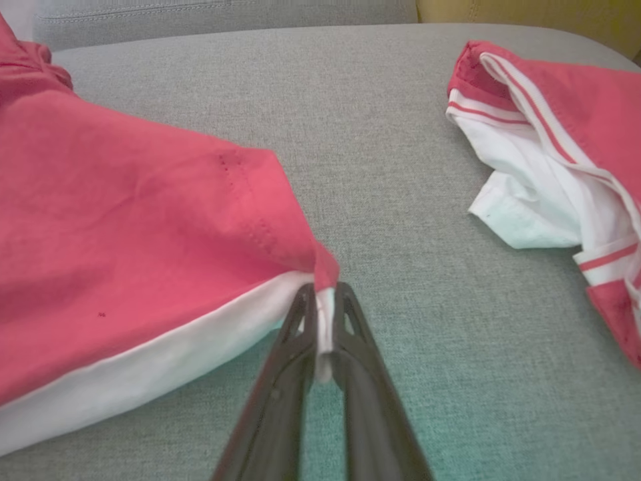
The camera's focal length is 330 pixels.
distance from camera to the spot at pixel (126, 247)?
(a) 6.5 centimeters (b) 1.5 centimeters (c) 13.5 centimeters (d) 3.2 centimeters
c

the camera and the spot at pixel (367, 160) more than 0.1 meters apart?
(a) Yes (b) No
a

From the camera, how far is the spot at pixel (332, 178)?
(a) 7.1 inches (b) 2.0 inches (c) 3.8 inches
a

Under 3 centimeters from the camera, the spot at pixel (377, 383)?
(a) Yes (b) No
b

